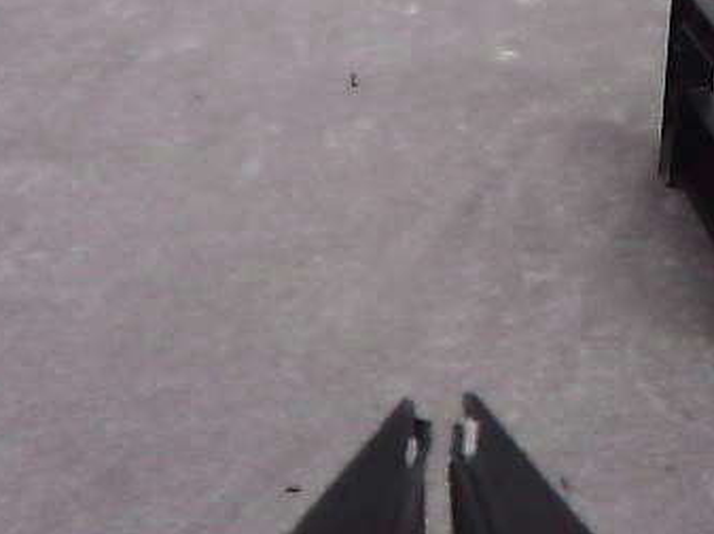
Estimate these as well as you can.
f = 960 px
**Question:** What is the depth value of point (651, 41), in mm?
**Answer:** About 465 millimeters.

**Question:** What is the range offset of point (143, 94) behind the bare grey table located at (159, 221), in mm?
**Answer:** Around 97 millimeters deeper.

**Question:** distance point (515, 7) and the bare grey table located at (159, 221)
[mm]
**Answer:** I'd say 245 millimeters.

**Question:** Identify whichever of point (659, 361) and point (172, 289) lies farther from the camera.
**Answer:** Point (172, 289) is the more distant one.

